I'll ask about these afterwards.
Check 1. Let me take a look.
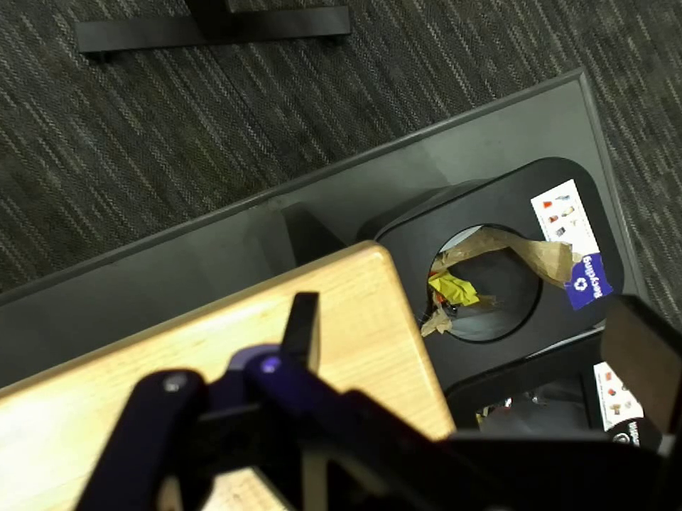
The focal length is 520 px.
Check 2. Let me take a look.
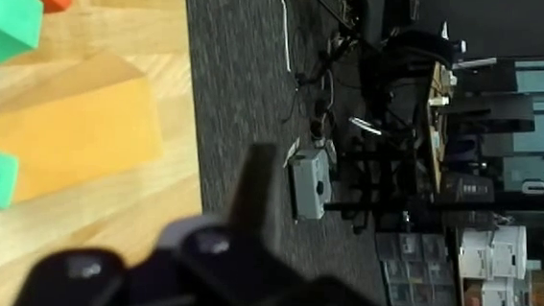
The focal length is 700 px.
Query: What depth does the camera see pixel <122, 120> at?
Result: ~11.8 inches.
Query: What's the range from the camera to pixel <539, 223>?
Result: ~212.7 inches.
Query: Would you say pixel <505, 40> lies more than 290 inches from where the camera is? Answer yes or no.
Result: No.
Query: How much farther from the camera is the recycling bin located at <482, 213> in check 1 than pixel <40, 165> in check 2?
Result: 20.4 inches.
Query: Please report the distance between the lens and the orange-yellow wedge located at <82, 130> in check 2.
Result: ~11.5 inches.
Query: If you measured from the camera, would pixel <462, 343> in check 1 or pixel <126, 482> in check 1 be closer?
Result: Pixel <126, 482> in check 1.
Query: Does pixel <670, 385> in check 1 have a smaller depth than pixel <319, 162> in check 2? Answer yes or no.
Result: Yes.
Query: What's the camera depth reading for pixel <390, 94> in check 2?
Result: ~199.0 inches.
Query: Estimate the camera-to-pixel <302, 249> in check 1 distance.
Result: ~52.3 inches.
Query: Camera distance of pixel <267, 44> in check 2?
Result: ~137.7 inches.
